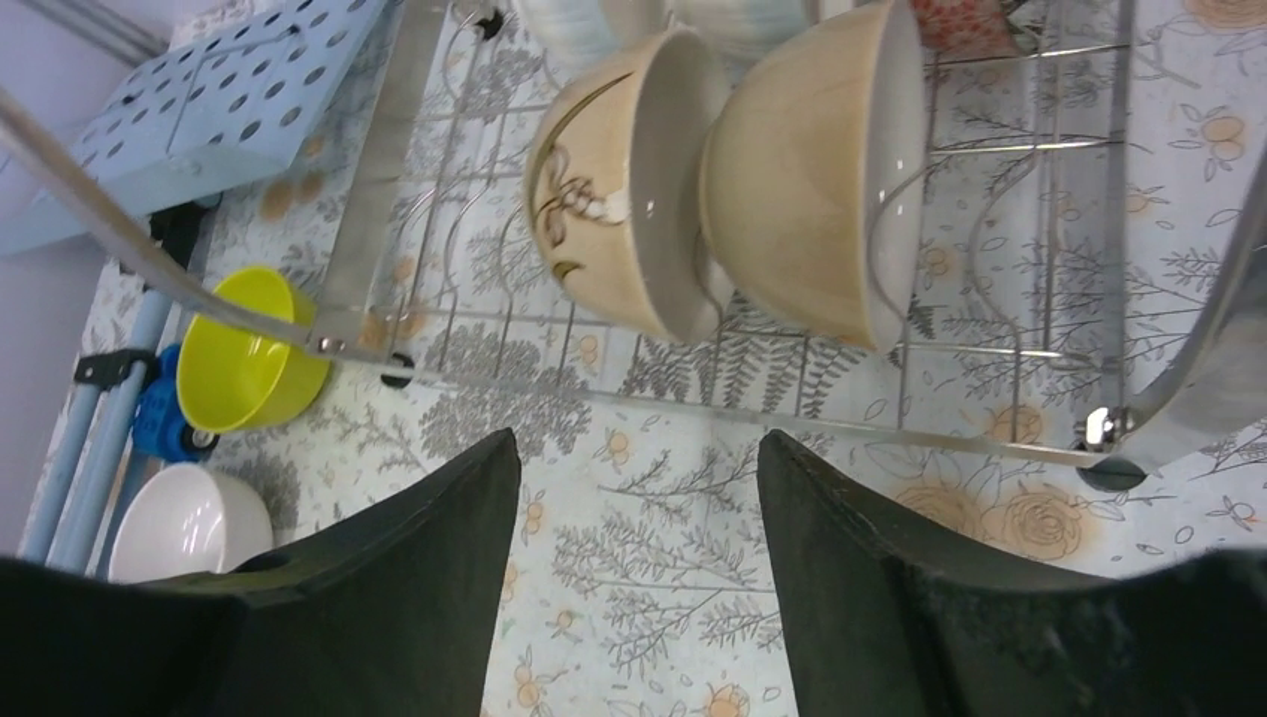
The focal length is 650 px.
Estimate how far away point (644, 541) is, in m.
0.32
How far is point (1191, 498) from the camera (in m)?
0.23
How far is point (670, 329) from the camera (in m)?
0.24
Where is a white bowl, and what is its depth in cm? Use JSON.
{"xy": [196, 529], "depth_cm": 43.3}
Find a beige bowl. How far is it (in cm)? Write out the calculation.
Location: (617, 142)
Opposite edges: (624, 51), (630, 326)
Span in pixels = √((630 − 624)² + (326 − 51)²) = 275 px
Physical span ≈ 9.2 cm
Distance = focal length × physical span / span in pixels = 650 × 9.2 / 275 = 21.7 cm
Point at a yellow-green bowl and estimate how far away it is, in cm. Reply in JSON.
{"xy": [248, 380], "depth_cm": 45.8}
